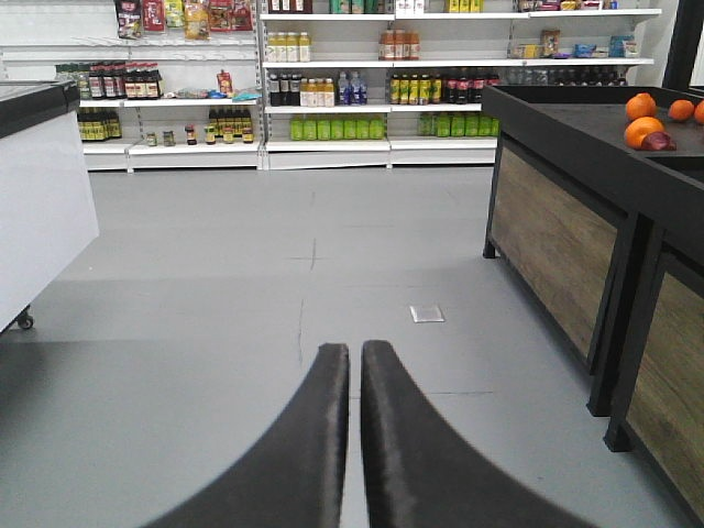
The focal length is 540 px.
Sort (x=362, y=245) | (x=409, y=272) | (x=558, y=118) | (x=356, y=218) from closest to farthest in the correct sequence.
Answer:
(x=558, y=118) → (x=409, y=272) → (x=362, y=245) → (x=356, y=218)

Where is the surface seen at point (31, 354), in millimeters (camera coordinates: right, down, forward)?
(-1042, 354, 1803)

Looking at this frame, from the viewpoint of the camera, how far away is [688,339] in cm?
106.2

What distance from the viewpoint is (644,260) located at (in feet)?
4.094

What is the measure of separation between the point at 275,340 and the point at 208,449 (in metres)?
0.517

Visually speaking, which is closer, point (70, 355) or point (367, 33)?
point (70, 355)

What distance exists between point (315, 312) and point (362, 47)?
2.623 m

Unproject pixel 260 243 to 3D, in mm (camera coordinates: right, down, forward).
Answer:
(-439, -16, 2668)

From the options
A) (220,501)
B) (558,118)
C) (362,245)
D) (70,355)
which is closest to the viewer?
(220,501)

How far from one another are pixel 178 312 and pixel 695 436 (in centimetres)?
164.8

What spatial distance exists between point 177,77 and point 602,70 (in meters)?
3.090

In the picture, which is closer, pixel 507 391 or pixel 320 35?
pixel 507 391

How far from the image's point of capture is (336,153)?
3.904 metres

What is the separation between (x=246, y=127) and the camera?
393.2cm

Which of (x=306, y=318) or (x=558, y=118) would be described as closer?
(x=558, y=118)

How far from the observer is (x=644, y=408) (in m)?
1.226

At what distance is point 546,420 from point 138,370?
1.220 m

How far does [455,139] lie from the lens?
4.070 meters

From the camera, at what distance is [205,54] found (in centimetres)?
396.4

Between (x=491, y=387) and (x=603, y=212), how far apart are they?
1.967 ft

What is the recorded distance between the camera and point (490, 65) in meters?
3.923

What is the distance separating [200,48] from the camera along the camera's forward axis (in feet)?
12.972

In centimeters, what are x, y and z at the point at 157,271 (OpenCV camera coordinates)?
(-83.5, 10.6, 238.3)
